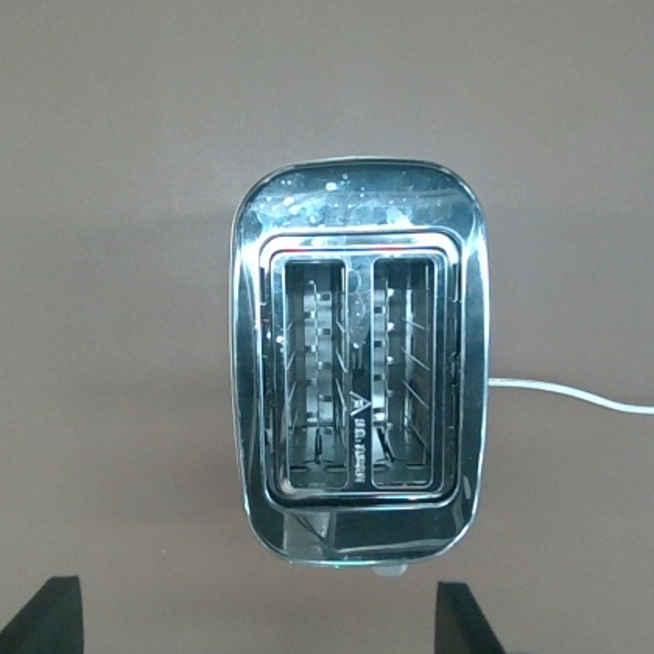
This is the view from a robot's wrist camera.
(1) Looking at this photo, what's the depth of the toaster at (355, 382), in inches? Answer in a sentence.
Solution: The toaster at (355, 382) is at a depth of 14.3 inches.
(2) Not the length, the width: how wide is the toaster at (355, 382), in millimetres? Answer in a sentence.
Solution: Measured across, the toaster at (355, 382) comes to 155 millimetres.
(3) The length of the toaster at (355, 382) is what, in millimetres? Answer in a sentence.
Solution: The estimate for the length of the toaster at (355, 382) is 247 millimetres.
